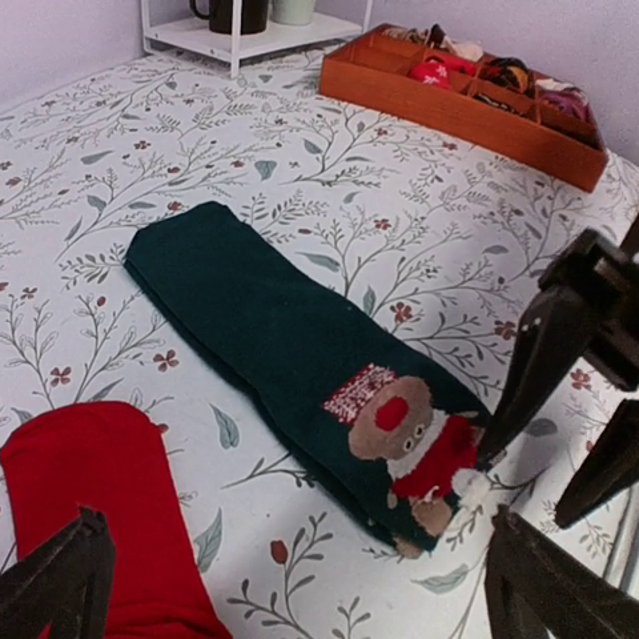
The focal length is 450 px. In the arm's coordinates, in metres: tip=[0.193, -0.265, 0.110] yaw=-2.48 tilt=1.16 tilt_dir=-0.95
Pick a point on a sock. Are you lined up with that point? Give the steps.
Sock: at (377, 420)
Spot straight below the gripper: (273, 589)
Gap right in the picture ~ 0.048 m
Gap up in the picture ~ 0.079 m
Picture right, in the arm's axes = (cos(yaw), sin(yaw)) = (cos(-2.48), sin(-2.48)) = (-0.789, -0.614)
Picture up, in the arm's axes = (-sin(yaw), cos(yaw)) = (0.614, -0.789)
Move = gap right * picture right + gap up * picture up = 0.048 * (-0.789, -0.614) + 0.079 * (0.614, -0.789) = (0.011, -0.092) m
Target = tip + move = (0.193, -0.265) + (0.011, -0.092) = (0.204, -0.357) m
Distance to move = sqrt(0.011**2 + (-0.092)**2) = 0.093 m
Lined up (within 0.02 m)? 0.093 >= 0.02, so no
